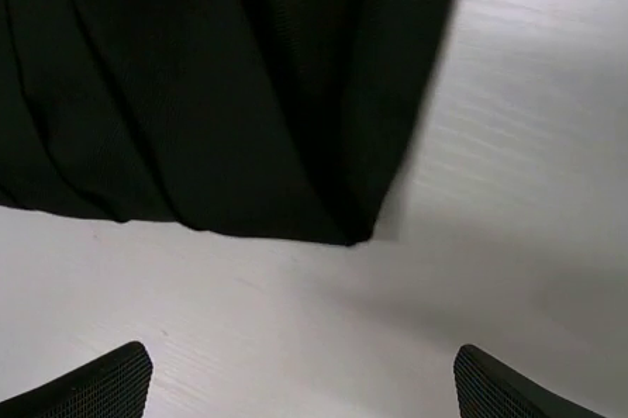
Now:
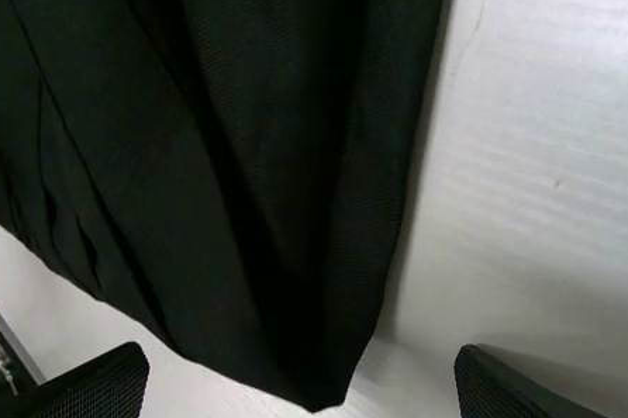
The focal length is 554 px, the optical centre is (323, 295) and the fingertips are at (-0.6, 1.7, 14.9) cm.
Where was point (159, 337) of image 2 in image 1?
[157, 206]
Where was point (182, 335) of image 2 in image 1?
[183, 196]
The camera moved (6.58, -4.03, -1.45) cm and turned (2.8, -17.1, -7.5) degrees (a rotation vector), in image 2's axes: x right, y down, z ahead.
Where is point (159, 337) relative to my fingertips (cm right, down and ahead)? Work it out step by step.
In image 1: (157, 206)
Lens distortion: small
Corrected for the turn = (157, 206) rotated by (-2.8, 17.1, 7.5) degrees = (338, 227)
Parallax in x = 338 - 159 = 179 px
Pixels from centre = 338 - 323 = 15 px
Depth = (focal length · move right - pixels from centre · move ahead) / parallax = (554 · 6.58 - 15 · (-1.45)) / 179 = (3645.32 - (-21.75)) / 179 = 3667.07 / 179 = 20.5 cm
Right of the camera = (x - centre x) · depth / focal length = (159 - 323) · 20.5 / 554 = -6.1 cm
Down from the camera = (y - centre y) · depth / focal length = (337 - 295) · 20.5 / 554 = 1.6 cm
From the fingertips = (right, down, depth) - fingertips = (-6.1, 1.6, 20.5) - (-0.6, 1.7, 14.9) = (-5.5, -0.1, 5.6) cm
Would the fingertips close on that exact spot? no
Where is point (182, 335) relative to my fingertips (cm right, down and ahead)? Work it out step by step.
In image 1: (183, 196)
Lens distortion: small
Corrected for the turn = (183, 196) rotated by (-2.8, 17.1, 7.5) degrees = (363, 220)
Parallax in x = 363 - 182 = 181 px
Pixels from centre = 363 - 323 = 40 px
Depth = (focal length · move right - pixels from centre · move ahead) / parallax = (554 · 6.58 - 40 · (-1.45)) / 181 = (3645.32 - (-58)) / 181 = 3703.32 / 181 = 20.5 cm
Right of the camera = (x - centre x) · depth / focal length = (182 - 323) · 20.5 / 554 = -5.2 cm
Down from the camera = (y - centre y) · depth / focal length = (335 - 295) · 20.5 / 554 = 1.5 cm
From the fingertips = (right, down, depth) - fingertips = (-5.2, 1.5, 20.5) - (-0.6, 1.7, 14.9) = (-4.6, -0.2, 5.6) cm
Would the fingertips close on that exact spot? no
